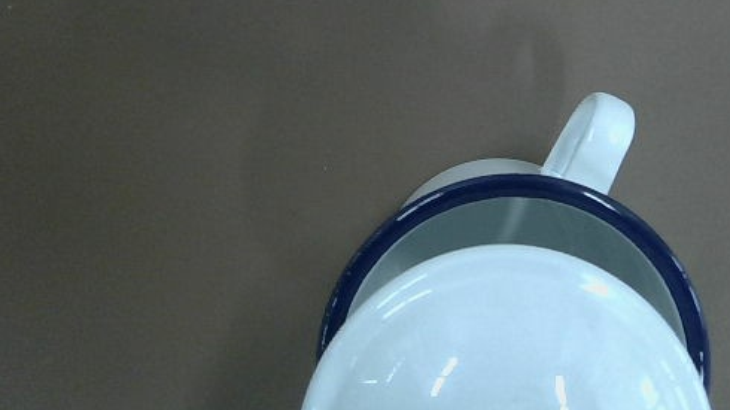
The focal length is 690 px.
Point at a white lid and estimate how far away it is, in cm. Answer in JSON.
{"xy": [510, 348], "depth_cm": 15.3}
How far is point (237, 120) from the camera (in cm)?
29.1
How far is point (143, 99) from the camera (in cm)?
29.1
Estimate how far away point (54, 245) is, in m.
0.294
